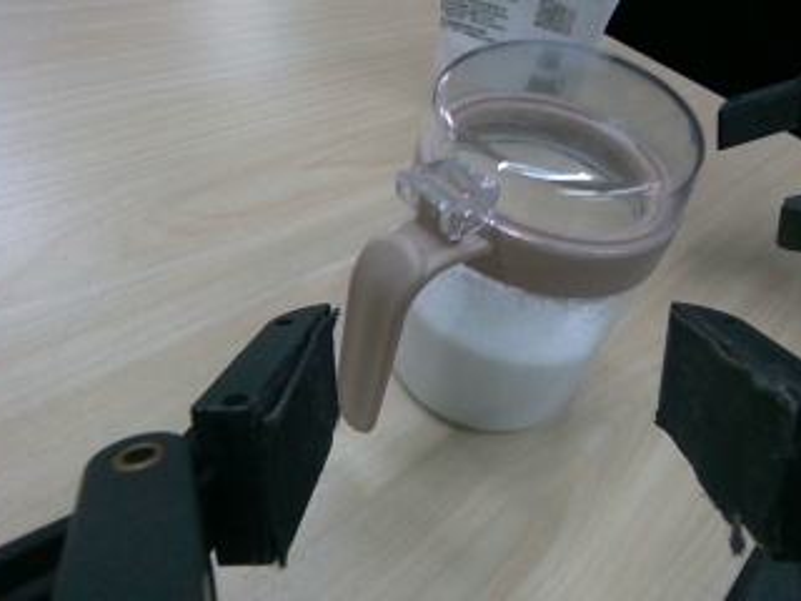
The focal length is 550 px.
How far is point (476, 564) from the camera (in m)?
0.169
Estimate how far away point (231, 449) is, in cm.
6.8
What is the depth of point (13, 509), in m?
0.153
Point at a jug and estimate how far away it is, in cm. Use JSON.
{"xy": [549, 181], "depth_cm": 13.7}
